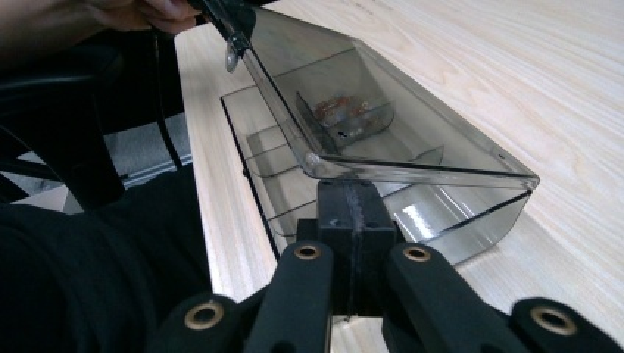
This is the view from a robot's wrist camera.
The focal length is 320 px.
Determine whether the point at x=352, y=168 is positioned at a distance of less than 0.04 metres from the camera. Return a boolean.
false
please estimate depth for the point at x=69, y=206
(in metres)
1.021 metres
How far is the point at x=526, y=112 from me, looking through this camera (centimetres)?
24.9 centimetres
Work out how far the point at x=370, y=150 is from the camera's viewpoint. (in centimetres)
23.7 centimetres
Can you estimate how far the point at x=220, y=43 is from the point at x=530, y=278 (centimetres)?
43.3 centimetres
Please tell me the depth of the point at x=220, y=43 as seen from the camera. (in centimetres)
43.7 centimetres
